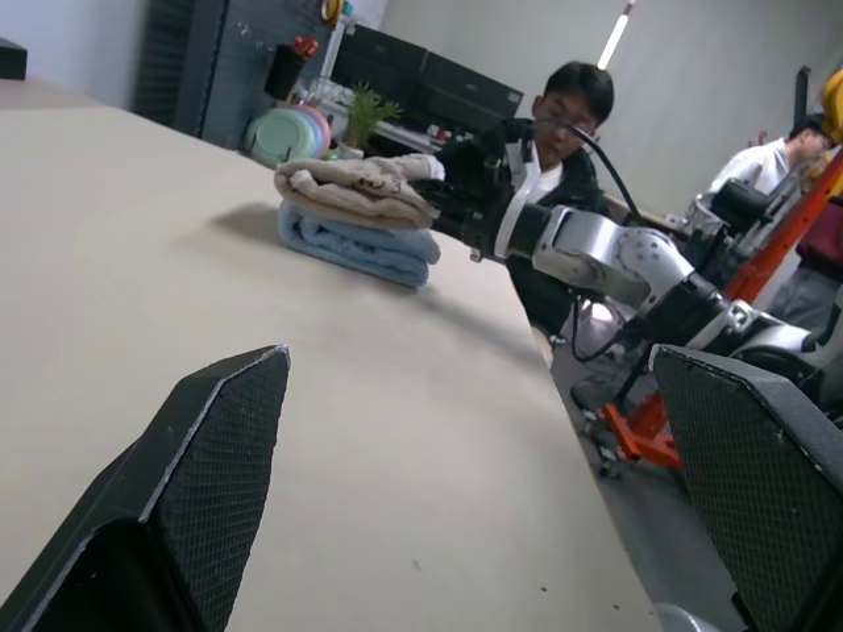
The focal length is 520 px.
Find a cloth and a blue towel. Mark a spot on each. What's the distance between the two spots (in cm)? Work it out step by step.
Cloth: pixel (366, 191), depth ≈ 47.8 cm
Blue towel: pixel (393, 256), depth ≈ 50.0 cm
Difference in the image plane ≈ 6.2 cm
Depth difference = 50.0 - 47.8 = 2.2 cm
Distance = sqrt(difference in the image plane^2 + depth difference^2) = sqrt(6.2^2 + 2.2^2) = 6.6 cm
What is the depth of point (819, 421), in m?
0.068
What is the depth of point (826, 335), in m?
0.349
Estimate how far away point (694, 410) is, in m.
0.087
